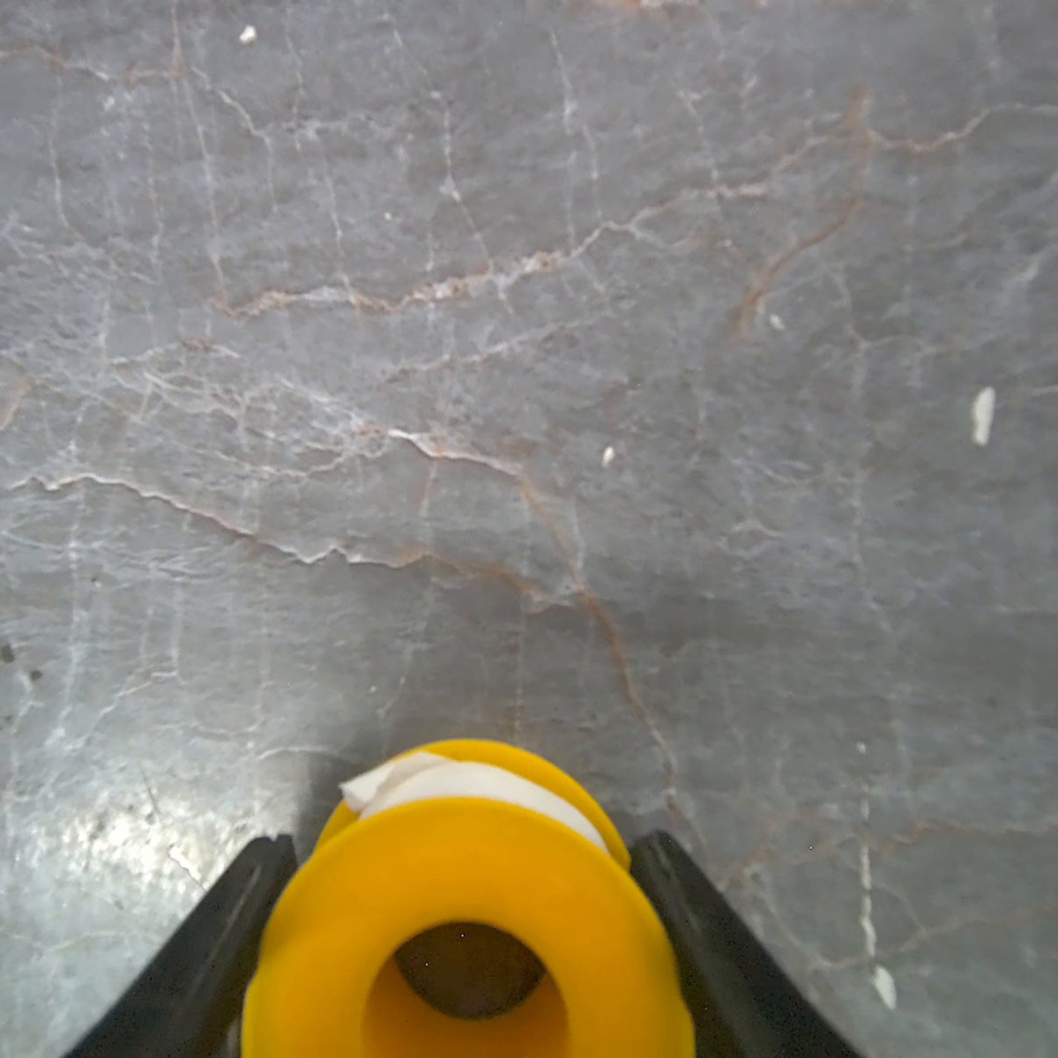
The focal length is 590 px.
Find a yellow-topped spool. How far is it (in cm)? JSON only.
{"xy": [410, 868], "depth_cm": 7.6}
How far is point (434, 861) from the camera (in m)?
0.076
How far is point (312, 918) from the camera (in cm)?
7.7
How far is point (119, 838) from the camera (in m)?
0.105
